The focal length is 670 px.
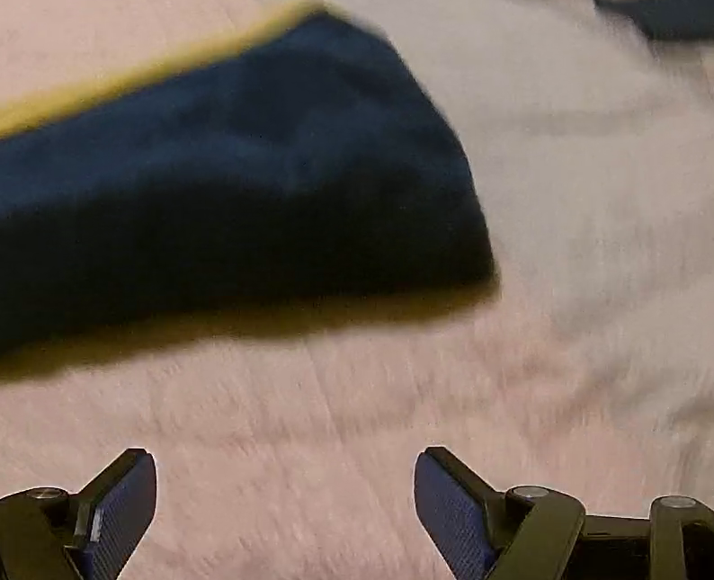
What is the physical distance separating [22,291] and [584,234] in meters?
0.262

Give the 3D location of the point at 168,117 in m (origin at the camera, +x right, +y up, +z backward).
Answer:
(-0.101, 0.095, -0.351)

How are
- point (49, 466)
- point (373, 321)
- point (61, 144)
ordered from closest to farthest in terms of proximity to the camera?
point (49, 466) → point (373, 321) → point (61, 144)

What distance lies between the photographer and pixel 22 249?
0.869 feet

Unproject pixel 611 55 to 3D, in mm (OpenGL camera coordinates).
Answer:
(199, 179, -476)

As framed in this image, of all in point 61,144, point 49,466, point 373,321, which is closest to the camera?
point 49,466

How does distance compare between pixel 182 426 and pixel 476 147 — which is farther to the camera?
pixel 476 147

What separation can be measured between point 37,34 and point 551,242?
24.70 inches

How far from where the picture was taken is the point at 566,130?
39.6 centimetres

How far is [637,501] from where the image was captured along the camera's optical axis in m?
0.217

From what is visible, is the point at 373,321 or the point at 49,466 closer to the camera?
the point at 49,466

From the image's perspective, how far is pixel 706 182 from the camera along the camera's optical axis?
0.344 metres

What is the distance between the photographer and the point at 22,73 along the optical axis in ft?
1.948

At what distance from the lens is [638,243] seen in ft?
1.017

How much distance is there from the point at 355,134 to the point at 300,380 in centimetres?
12.1

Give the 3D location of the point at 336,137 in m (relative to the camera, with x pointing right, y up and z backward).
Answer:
(-0.009, 0.072, -0.314)

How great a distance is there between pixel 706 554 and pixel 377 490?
15.8 centimetres

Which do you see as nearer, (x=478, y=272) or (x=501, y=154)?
(x=478, y=272)

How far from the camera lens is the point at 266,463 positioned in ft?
0.784

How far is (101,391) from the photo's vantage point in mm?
263

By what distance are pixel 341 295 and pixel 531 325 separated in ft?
0.273

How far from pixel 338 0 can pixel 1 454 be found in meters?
0.527

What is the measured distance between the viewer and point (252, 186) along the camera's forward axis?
28.0 centimetres
